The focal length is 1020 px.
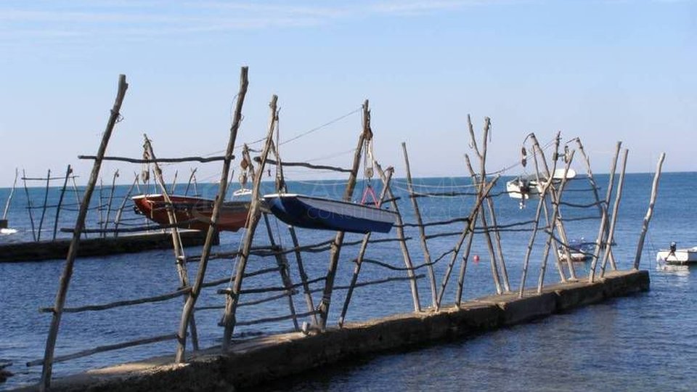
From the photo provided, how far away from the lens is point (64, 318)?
1855 centimetres

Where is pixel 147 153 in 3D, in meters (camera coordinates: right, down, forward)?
(-2.84, -0.60, 14.46)

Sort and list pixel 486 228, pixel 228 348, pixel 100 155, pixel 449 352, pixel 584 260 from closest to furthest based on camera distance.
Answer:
pixel 100 155
pixel 228 348
pixel 449 352
pixel 486 228
pixel 584 260

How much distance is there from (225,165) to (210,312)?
8.10 meters

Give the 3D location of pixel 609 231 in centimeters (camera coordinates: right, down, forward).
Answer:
(546, 74, 2134)

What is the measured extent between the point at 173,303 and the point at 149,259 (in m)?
11.8

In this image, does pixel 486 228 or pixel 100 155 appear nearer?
pixel 100 155

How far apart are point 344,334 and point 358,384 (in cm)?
114

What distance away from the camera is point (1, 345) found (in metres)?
16.1

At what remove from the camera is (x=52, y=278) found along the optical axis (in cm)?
2670

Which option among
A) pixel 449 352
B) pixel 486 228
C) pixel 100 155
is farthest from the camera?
pixel 486 228

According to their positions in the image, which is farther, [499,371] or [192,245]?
[192,245]

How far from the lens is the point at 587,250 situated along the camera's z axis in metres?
31.0

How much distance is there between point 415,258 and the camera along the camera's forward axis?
109ft

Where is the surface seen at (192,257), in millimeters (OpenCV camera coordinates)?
(-1922, 754, 12539)

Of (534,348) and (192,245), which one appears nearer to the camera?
(534,348)

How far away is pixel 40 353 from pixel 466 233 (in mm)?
6720

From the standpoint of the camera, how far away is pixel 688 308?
19.8 metres

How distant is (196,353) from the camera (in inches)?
464

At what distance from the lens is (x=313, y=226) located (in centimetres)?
1284

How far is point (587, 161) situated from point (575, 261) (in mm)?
9082

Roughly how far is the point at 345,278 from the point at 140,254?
9.61 metres

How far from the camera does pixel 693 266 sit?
27.9 m
